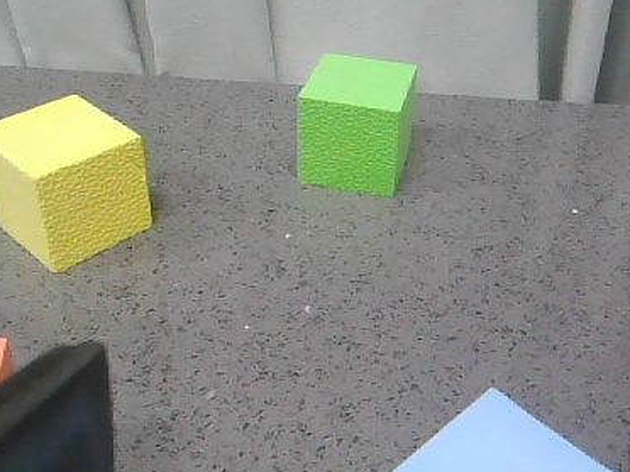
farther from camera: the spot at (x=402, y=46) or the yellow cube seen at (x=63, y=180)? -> The spot at (x=402, y=46).
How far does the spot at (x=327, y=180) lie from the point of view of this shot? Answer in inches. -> 20.0 inches.
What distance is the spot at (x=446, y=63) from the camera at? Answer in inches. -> 23.5 inches.
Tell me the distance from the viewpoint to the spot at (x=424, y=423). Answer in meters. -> 0.367 meters.
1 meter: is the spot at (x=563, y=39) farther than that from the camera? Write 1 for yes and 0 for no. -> 0
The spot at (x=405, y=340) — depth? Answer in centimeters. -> 40.7 centimeters.
